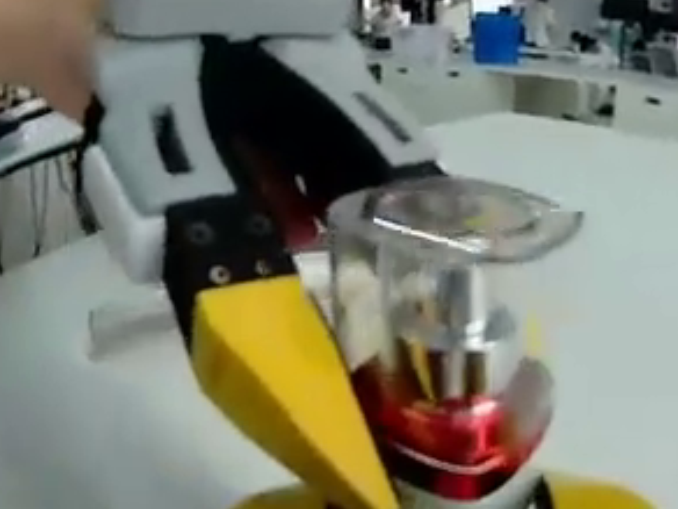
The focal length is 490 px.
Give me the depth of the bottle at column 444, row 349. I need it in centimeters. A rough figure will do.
7 cm.

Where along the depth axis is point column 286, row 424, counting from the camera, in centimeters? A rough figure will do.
8 cm.

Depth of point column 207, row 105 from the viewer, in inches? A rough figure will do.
5 in.

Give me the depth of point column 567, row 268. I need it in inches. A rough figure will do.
15 in.

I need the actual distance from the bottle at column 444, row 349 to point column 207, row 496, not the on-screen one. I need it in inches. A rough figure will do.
8 in.

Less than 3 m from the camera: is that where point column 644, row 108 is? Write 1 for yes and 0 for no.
1

